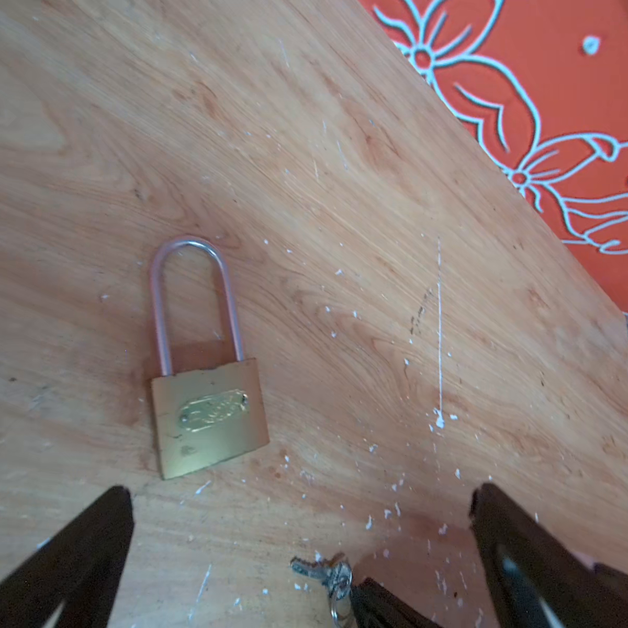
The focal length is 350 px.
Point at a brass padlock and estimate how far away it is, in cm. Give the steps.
Location: (206, 404)
Edges: (179, 237), (216, 462)
Size in pixels = sqrt((216 - 179)^2 + (462 - 237)^2) = 228 px
True size ≈ 11.6 cm
Distance = focal length * true size / size in pixels = 350 * 11.6 / 228 = 17.8 cm
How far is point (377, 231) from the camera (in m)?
0.313
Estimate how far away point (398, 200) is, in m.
0.343
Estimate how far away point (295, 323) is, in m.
0.241
